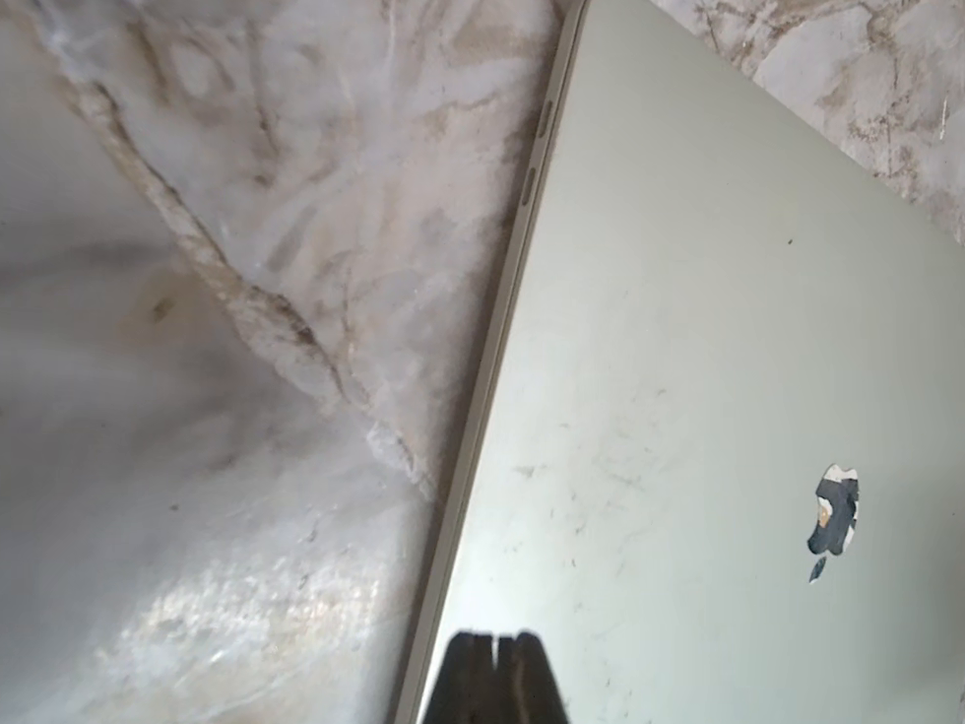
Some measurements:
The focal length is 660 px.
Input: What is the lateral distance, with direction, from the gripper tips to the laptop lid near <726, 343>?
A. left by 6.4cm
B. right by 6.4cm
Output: B. right by 6.4cm
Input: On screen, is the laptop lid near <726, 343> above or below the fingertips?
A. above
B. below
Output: A. above
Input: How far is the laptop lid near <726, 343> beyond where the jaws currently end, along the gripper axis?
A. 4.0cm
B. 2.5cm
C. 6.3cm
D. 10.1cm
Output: D. 10.1cm
